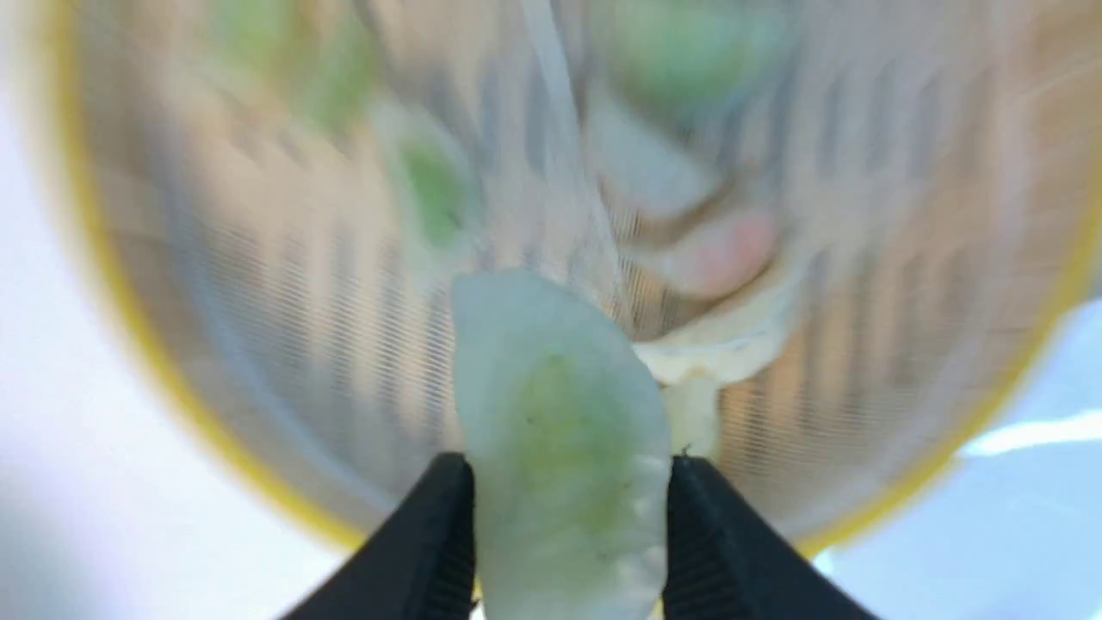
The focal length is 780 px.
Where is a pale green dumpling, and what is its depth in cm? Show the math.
Pixel: (564, 423)
Edge pixels: (465, 447), (669, 443)
Size in the image = sqrt((669 - 465)^2 + (447 - 443)^2) = 204 px
Physical size ≈ 3.1 cm
Depth = focal length * physical size / size in the image = 780 * 3.1 / 204 = 11.9 cm
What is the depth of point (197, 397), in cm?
20.6
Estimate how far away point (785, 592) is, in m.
0.08
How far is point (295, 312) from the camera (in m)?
0.24
